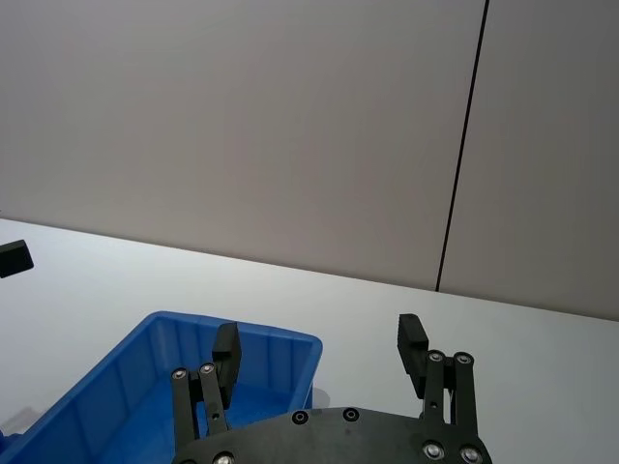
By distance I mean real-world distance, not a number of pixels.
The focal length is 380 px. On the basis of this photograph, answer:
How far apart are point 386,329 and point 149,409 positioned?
0.283 meters

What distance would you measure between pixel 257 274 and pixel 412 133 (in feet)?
1.006

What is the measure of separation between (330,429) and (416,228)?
47.7cm

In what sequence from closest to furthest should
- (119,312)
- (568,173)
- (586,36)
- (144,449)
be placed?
(144,449) < (586,36) < (568,173) < (119,312)

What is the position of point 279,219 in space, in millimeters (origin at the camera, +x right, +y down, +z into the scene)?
(-46, -20, 605)

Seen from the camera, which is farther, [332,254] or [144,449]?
[332,254]

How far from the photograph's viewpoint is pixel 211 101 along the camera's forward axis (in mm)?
563

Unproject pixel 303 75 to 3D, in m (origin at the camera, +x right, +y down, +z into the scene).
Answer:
(-0.007, -0.212, 0.514)

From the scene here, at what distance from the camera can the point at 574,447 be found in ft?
1.114

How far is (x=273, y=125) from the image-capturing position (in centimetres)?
55.0

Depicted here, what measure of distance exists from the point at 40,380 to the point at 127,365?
5.42 inches

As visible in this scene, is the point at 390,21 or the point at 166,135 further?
the point at 166,135

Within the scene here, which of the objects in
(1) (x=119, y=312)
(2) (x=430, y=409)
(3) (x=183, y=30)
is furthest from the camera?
(3) (x=183, y=30)

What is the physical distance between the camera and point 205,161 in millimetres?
600

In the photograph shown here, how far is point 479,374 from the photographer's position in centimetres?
41.7

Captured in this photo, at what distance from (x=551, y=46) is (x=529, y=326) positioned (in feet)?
1.109

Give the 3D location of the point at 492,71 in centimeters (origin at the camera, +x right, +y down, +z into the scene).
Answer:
(21.9, -19.2, 44.8)

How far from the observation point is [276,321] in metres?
0.494

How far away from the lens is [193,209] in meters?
0.640

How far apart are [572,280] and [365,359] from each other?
1.018 feet

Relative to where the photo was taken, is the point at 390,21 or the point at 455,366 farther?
the point at 390,21

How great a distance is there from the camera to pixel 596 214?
1.537ft

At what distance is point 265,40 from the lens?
512 mm
